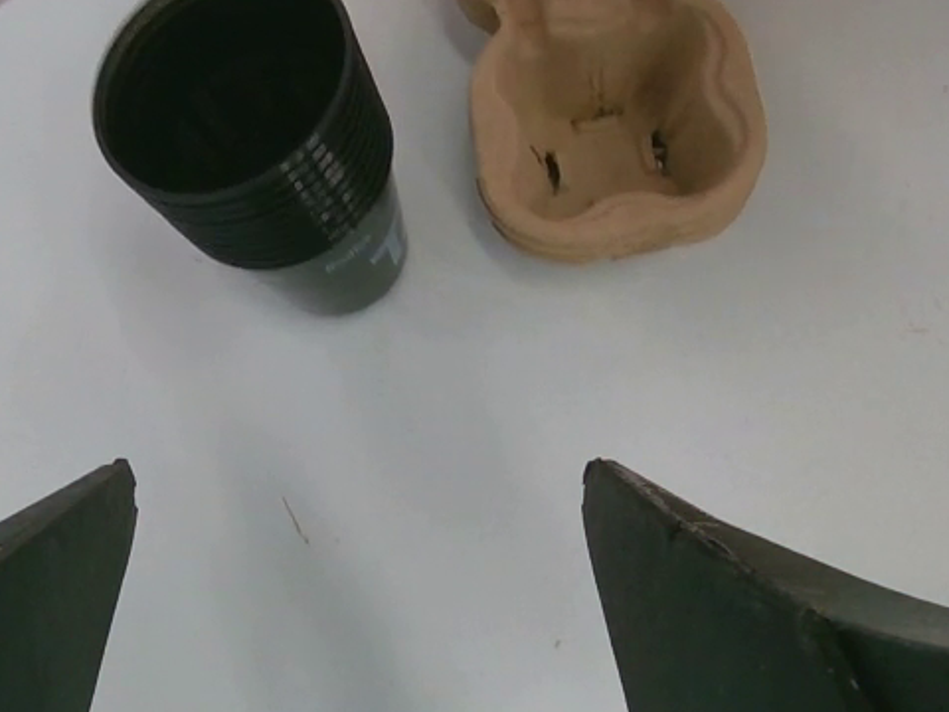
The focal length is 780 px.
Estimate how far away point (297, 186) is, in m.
0.239
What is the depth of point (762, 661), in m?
0.084
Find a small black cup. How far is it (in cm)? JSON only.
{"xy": [242, 117], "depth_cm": 30.1}
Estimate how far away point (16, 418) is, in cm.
40.2
